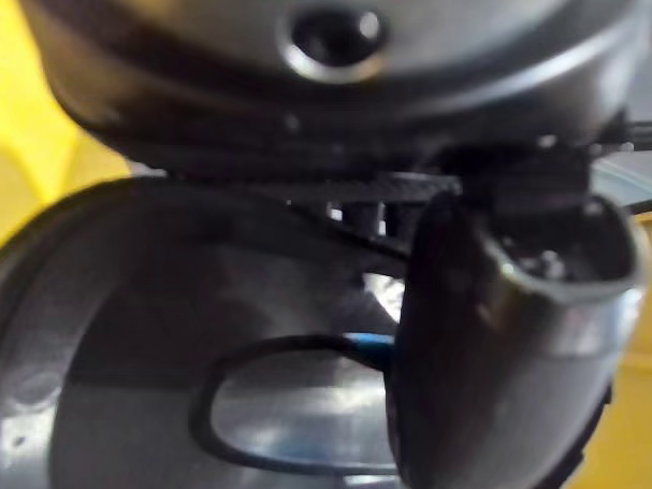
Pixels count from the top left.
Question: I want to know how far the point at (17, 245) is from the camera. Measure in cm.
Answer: 6.3 centimetres

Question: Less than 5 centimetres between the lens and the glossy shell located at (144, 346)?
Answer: no

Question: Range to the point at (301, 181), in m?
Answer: 0.062 metres

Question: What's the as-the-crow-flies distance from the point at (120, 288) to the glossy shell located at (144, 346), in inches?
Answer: 0.6 inches

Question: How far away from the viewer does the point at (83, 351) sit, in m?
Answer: 0.074 metres

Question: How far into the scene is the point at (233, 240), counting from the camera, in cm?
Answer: 7.6 centimetres

